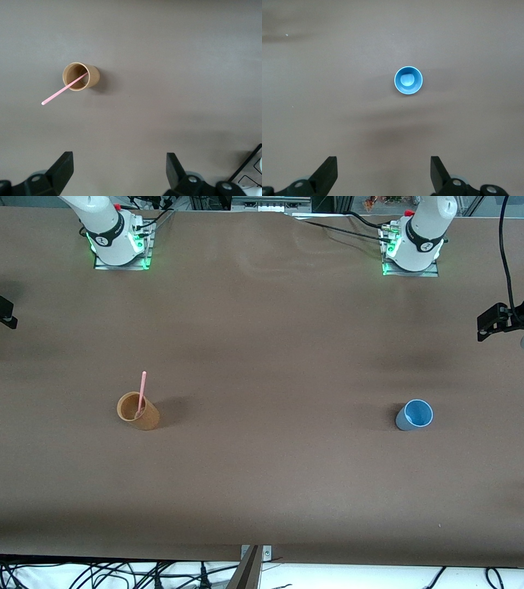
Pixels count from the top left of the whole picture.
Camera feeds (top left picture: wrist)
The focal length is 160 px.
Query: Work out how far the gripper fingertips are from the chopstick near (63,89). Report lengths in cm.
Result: 33.6 cm.
